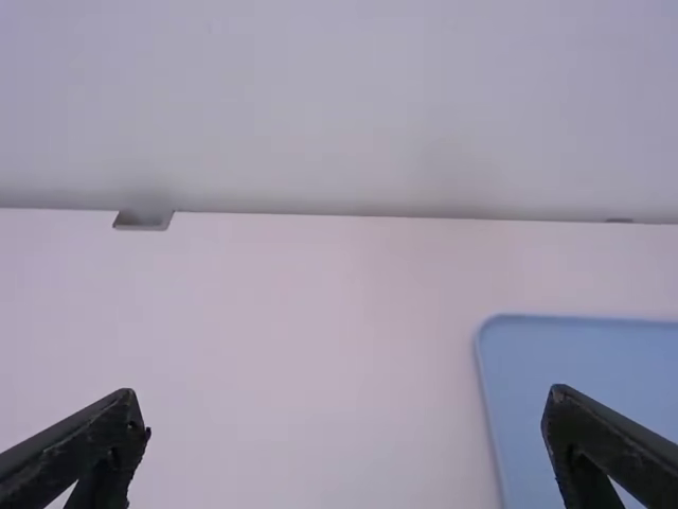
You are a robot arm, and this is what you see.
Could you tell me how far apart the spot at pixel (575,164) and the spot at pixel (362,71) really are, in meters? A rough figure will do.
0.26 meters

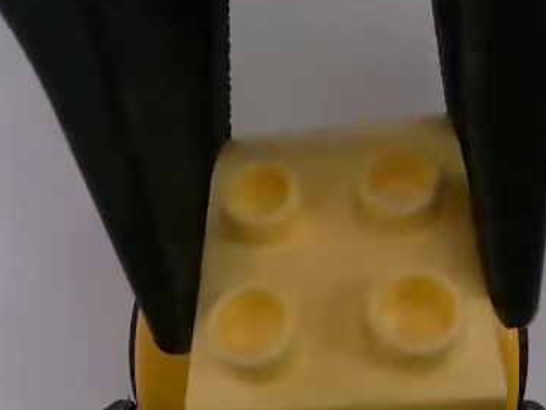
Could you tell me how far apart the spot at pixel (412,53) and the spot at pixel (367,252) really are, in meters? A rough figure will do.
0.11 meters

